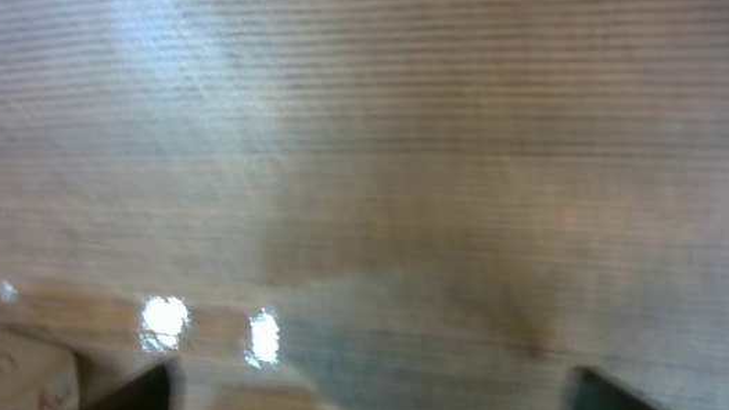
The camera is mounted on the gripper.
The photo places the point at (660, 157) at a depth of 3.4 inches.
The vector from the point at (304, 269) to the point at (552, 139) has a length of 2.5 inches.
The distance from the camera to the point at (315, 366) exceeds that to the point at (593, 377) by 1.4 inches.
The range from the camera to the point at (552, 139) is 3.5 inches.
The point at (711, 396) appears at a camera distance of 3.8 inches.
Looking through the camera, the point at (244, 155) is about 4.2 inches away.
